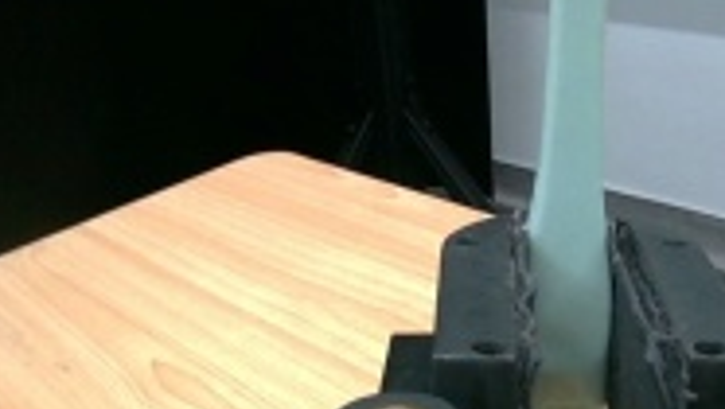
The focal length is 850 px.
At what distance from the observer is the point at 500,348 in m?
0.076

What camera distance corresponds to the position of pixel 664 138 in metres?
1.453

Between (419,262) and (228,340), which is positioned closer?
(228,340)

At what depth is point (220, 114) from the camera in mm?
1484

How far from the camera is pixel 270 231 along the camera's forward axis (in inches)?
18.28

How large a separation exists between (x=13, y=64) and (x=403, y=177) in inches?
24.90

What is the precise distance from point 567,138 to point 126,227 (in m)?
0.430

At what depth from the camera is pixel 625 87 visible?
1.474 m

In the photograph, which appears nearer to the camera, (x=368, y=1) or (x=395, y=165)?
(x=368, y=1)

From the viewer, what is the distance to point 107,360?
373mm

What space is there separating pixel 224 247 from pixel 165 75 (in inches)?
39.57

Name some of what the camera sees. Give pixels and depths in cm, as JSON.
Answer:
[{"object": "pale green toothbrush", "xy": [571, 122], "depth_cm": 9.3}]

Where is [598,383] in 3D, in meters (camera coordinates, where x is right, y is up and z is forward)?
(0.028, -0.021, 0.096)

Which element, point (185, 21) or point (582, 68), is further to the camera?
point (185, 21)

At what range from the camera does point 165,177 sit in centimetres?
145.0

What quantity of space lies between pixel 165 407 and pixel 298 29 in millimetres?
1266

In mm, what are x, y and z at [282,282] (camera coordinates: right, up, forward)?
(-36, -37, 413)

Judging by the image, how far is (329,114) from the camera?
5.337ft
